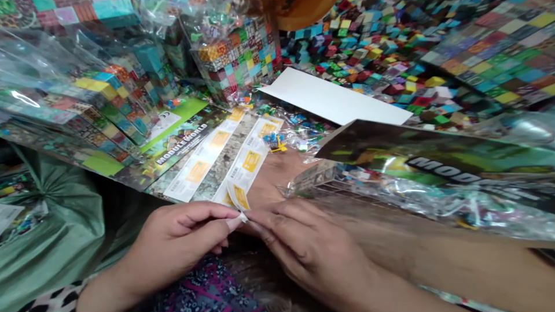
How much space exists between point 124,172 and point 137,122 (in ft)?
0.37

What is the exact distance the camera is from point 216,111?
36.0 centimetres

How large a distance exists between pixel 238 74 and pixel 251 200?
29.6 cm

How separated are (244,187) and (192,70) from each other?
0.32 meters

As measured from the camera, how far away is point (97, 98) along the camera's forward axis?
163mm

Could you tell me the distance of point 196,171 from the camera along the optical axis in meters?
0.29

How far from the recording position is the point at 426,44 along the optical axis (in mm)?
560

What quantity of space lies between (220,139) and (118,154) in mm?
169

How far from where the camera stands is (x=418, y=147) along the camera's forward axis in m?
0.15

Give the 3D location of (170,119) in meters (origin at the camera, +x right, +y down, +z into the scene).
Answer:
(-0.210, -0.096, 0.323)

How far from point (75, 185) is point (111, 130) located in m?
0.34

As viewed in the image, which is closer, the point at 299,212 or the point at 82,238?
the point at 299,212

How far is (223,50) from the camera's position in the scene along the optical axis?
0.27m

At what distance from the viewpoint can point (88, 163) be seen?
9.71 inches

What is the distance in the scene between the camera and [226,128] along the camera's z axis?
0.35 metres

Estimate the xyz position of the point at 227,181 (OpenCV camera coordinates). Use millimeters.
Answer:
(-70, 47, 249)

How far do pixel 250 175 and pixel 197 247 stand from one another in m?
0.17

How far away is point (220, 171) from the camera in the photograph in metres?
0.30

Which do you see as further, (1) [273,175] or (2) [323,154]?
(1) [273,175]

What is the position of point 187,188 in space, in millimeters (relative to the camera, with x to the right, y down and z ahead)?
(-143, 69, 271)

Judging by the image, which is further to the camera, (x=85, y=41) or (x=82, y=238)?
(x=82, y=238)
